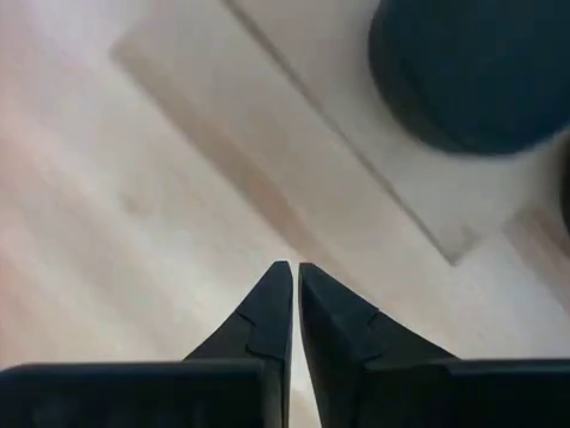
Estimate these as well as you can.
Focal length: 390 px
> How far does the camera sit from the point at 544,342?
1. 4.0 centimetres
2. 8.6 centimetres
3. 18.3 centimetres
3.
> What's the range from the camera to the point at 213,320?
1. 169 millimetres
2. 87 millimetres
1.
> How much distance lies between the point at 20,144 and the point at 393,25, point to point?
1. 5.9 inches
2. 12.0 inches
1.
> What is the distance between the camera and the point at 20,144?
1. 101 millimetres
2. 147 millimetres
2.
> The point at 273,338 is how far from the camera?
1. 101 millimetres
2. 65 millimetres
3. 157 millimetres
2.
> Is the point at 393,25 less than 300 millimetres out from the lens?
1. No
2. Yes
2.
